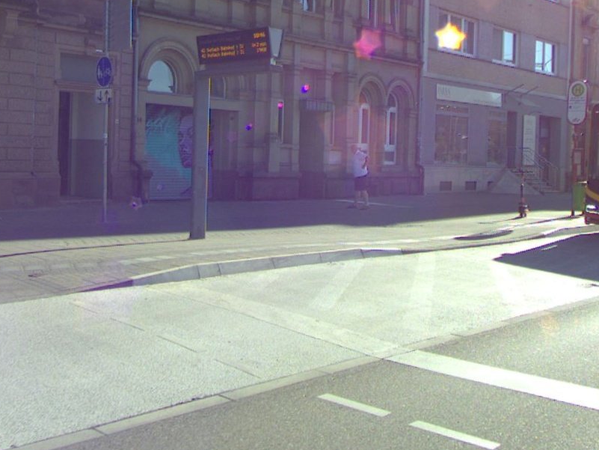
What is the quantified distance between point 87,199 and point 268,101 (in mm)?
6677

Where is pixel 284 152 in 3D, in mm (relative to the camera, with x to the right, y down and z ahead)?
(-478, -2103, 22520)

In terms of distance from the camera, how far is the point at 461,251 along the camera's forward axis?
1270 cm

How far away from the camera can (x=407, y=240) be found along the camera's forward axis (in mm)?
13275

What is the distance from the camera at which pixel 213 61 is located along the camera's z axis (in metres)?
12.0

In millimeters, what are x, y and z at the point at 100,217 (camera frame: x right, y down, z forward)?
(-4042, -133, 14717)

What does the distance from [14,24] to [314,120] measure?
11.7 m

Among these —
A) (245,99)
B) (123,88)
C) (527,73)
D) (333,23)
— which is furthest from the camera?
(527,73)

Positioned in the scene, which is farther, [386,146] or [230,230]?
[386,146]

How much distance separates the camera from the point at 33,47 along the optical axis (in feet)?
51.5

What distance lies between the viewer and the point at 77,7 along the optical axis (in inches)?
661

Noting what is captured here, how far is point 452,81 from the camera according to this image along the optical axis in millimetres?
30259

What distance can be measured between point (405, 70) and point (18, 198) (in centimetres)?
1639

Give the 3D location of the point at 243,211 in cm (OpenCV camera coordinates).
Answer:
(-136, -31, 1770)

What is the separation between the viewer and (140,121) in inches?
732

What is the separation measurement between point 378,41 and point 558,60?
604 inches

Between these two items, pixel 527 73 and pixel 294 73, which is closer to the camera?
pixel 294 73

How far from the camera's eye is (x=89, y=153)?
18.7m

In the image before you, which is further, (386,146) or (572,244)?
(386,146)

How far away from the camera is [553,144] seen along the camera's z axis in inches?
1539

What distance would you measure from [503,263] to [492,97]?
22522 mm

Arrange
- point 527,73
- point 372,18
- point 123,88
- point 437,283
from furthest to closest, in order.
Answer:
1. point 527,73
2. point 372,18
3. point 123,88
4. point 437,283

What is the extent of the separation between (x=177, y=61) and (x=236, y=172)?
359cm
